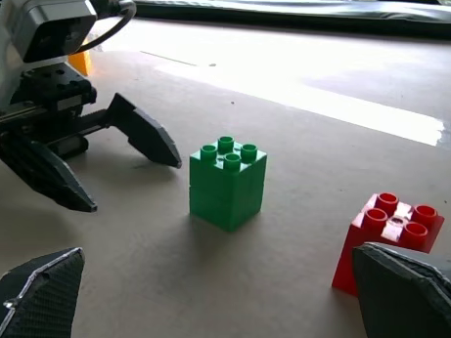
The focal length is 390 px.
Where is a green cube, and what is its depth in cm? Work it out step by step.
Location: (227, 169)
Edges: (220, 227), (230, 137)
Apparent span = √((230 - 220)² + (227 - 137)²) = 91 px
Real span ≈ 5.1 cm
Depth = focal length × real span / apparent span = 390 × 5.1 / 91 = 21.9 cm
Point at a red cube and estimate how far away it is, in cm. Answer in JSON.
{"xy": [388, 221], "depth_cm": 17.0}
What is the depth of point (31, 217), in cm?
23.6
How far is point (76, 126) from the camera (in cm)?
27.9
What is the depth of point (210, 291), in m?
0.184
